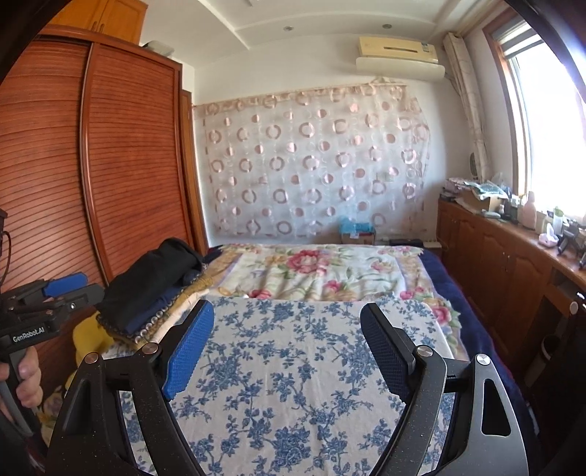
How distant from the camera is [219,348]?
1.216 ft

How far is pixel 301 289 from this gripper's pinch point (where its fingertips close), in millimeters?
910

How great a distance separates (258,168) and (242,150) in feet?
0.822

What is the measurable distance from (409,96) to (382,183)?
3.048 feet

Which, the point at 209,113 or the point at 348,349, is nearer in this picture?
the point at 348,349

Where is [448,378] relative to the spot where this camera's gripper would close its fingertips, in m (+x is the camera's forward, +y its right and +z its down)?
(-0.073, 0.059, 0.015)

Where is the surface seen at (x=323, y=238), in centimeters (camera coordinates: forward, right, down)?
(220.9, 34.1, -3.3)

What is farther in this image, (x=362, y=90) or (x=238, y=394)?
(x=362, y=90)

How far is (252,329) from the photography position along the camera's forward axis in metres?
0.420

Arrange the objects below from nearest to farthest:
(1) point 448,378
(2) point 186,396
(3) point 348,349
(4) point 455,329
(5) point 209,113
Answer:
(1) point 448,378
(2) point 186,396
(3) point 348,349
(4) point 455,329
(5) point 209,113

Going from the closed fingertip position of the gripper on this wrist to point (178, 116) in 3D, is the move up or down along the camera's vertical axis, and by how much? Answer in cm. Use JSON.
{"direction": "up", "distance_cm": 84.0}

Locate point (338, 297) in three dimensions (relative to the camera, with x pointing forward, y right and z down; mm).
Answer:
(941, 216, 238)

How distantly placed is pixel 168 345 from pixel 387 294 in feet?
3.081

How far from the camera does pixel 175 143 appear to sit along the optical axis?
1172 mm

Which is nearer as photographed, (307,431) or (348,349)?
(307,431)

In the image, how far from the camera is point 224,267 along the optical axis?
124.2cm

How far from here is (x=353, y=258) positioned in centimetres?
129.5

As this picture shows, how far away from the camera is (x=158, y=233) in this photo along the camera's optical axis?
42.73 inches

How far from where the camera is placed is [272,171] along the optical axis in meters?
2.079

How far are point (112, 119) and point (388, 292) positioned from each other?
1.501 m

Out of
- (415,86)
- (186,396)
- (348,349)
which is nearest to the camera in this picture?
(186,396)

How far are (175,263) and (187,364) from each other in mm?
433

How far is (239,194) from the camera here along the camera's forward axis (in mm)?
2220

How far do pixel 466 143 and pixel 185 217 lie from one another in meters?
2.578

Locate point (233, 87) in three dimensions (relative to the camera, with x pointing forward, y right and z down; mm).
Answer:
(1869, -572, -1598)

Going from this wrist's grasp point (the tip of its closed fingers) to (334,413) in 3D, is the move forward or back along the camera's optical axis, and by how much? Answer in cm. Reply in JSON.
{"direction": "forward", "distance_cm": 11.4}

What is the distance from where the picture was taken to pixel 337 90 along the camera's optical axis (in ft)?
5.553
